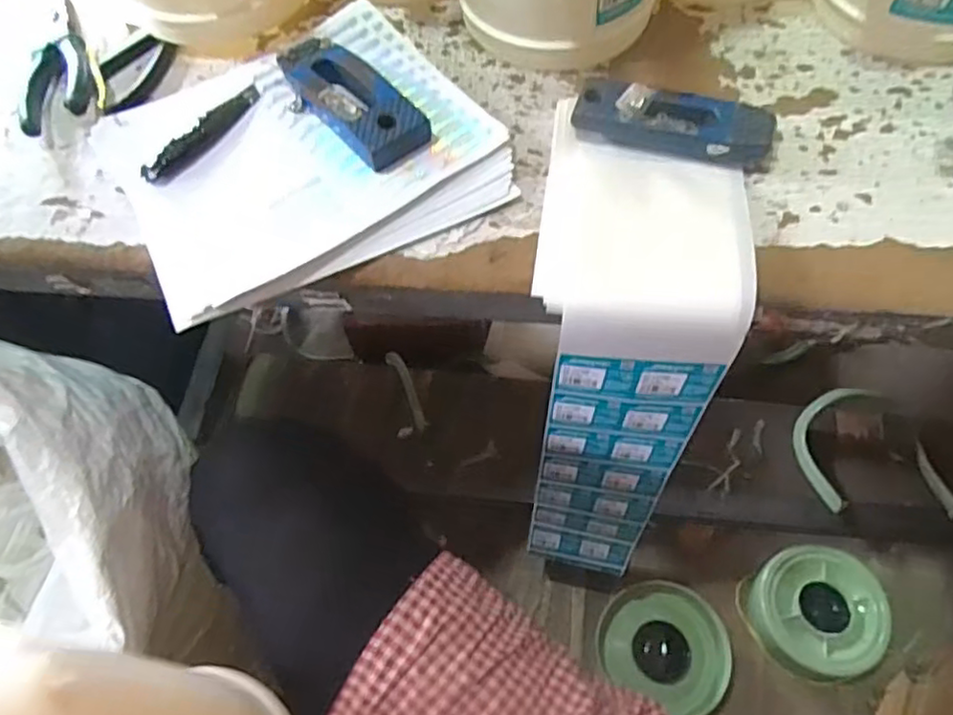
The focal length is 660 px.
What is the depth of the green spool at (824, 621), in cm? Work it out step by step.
Opposite edges: (741, 610), (891, 610)
True size across the view ≈ 18.7 cm
Apparent size = 891 - 741 = 150 px
Distance from the camera = focal length * true size / apparent size = 660 * 18.7 / 150 = 82.3 cm
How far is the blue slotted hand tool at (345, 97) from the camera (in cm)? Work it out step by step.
Opposite edges: (292, 47), (411, 153)
True size across the view ≈ 11.6 cm
Apparent size = sqrt((411 - 292)^2 + (153 - 47)^2) = 159 px
Distance from the camera = focal length * true size / apparent size = 660 * 11.6 / 159 = 48.2 cm
